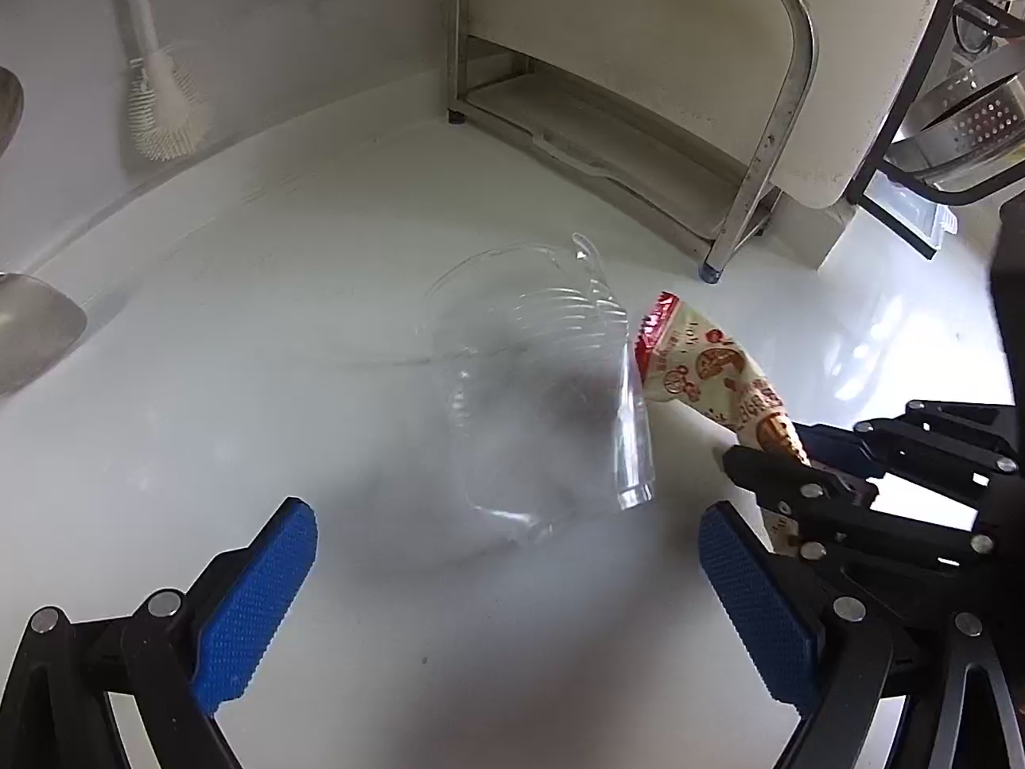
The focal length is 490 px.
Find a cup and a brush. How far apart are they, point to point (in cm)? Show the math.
Cup: at (541, 393), depth ~ 17.8 cm
Brush: at (151, 35), depth ~ 14.7 cm
Difference in the image plane ~ 25.5 cm
Depth difference = 17.8 - 14.7 = 3.1 cm
Total distance = sqrt(difference in the image plane**2 + depth difference**2) = sqrt(25.5**2 + 3.1**2) = 25.7 cm
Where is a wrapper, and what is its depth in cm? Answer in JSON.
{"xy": [708, 369], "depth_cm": 16.8}
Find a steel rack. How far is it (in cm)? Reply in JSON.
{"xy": [625, 160], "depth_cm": 26.5}
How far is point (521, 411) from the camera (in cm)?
18.0
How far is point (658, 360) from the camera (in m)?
0.176
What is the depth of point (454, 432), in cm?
18.8
